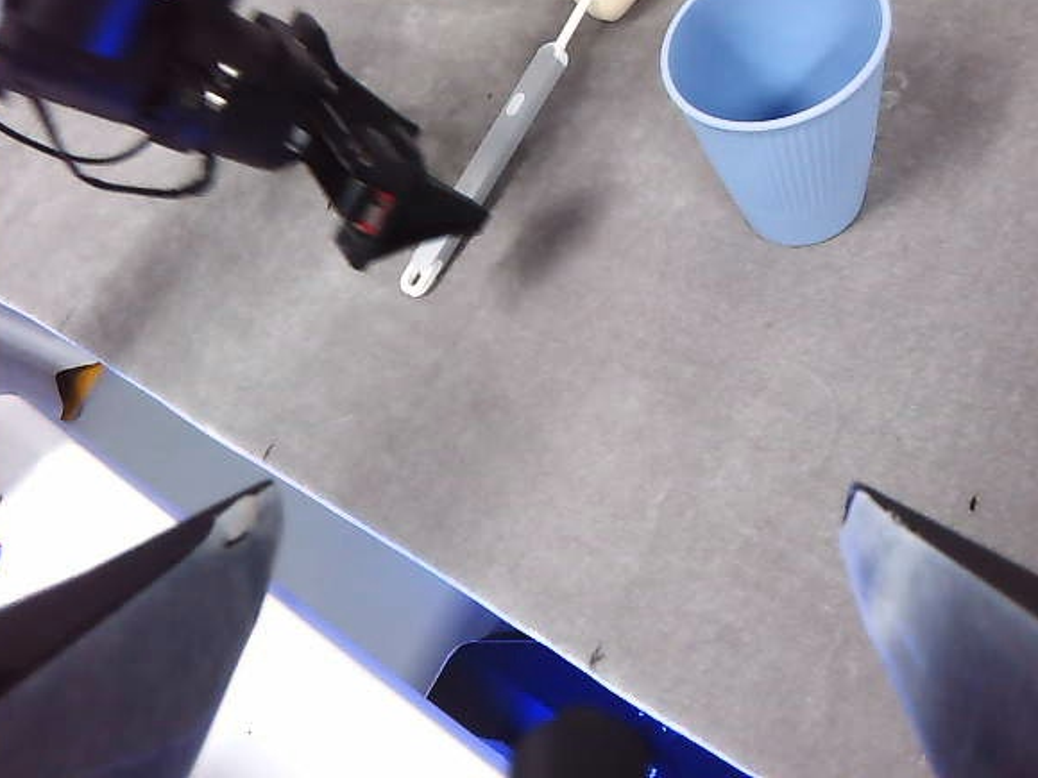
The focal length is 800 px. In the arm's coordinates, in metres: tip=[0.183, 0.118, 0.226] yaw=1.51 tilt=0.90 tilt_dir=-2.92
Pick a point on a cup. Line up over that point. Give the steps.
Cup: pixel (774, 54)
Where the gripper would land: (743, 662)
Gap right in the image: about 0.045 m
Gap up in the image: about 0.235 m
Image right, in the arm's axes = (cos(yaw), sin(yaw)) = (cos(1.51), sin(1.51)) = (0.061, 0.998)
Image up, in the arm's axes = (-sin(yaw), cos(yaw)) = (-0.998, 0.061)
Move = gap right * image right + gap up * image up = 0.045 * (0.061, 0.998) + 0.235 * (-0.998, 0.061) = (-0.232, 0.059) m
Target = tip + move = (0.183, 0.118) + (-0.232, 0.059) = (-0.049, 0.177) m
Distance to move = sqrt((-0.232)^2 + 0.059^2) = 0.239 m
Lined up to begin with (within 0.02 m)? 0.239 >= 0.02, so no
